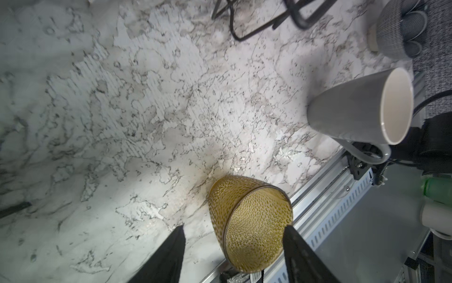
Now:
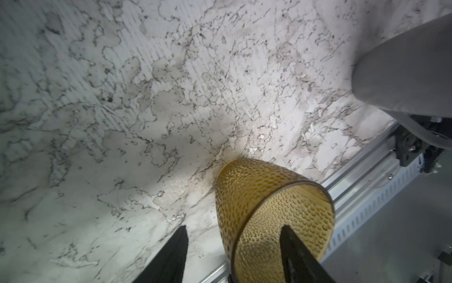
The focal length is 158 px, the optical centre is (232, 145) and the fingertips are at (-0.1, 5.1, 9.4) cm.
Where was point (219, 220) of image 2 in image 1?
[213, 224]
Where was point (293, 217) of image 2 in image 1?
[267, 218]
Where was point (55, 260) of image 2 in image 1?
[75, 266]
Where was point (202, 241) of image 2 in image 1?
[197, 248]
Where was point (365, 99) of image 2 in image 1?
[318, 129]
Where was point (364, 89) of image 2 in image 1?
[317, 121]
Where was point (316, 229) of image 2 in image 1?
[283, 223]
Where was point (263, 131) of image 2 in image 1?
[243, 154]
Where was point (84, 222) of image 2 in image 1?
[103, 231]
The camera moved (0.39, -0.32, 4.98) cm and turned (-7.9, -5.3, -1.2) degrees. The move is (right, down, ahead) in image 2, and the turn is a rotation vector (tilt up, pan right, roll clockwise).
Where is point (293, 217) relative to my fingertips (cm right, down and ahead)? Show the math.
Same point in image 1: (267, 218)
Lens distortion: small
With the camera's turn undone = (267, 218) rotated by (7.9, 5.3, 1.2) degrees = (279, 195)
Disparity in y = 195 - 217 = -22 px
Pixels from centre = 195 - 145 = 50 px
Depth = (focal length * move down - pixels from centre * move ahead) / disparity = (158 * (-0.32) - 50 * 4.98) / (-22) = (-50.56 - 249) / (-22) = -299.56 / (-22) = 13.6 cm
Right of the camera: about 5.2 cm
Down from the camera: about 5.8 cm
From the fingertips = (right, down, depth) - fingertips = (5.2, 5.8, 13.6) - (-0.1, 5.1, 9.4) = (5.3, 0.7, 4.2) cm
Would the fingertips close on that exact spot? no
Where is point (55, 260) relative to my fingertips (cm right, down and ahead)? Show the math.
Same point in image 1: (75, 266)
Lens distortion: small
With the camera's turn undone = (75, 266) rotated by (7.9, 5.3, 1.2) degrees = (111, 225)
Disparity in x = 111 - 55 = 56 px
Pixels from centre = 111 - 232 = -121 px
Depth = (focal length * move right - pixels from centre * move ahead) / disparity = (158 * 0.39 - (-121) * 4.98) / 56 = (61.62 - (-602.58)) / 56 = 664.2 / 56 = 11.9 cm
Right of the camera: about -13.4 cm
Down from the camera: about 8.1 cm
From the fingertips = (right, down, depth) - fingertips = (-13.4, 8.1, 11.9) - (-0.1, 5.1, 9.4) = (-13.3, 3.0, 2.5) cm
Would the fingertips close on that exact spot? no
